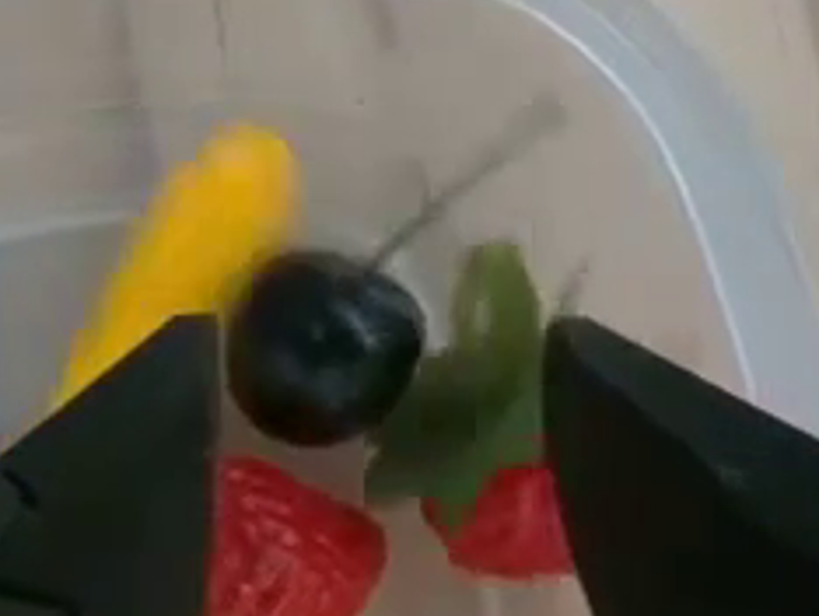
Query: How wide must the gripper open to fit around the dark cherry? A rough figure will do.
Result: 23 millimeters.
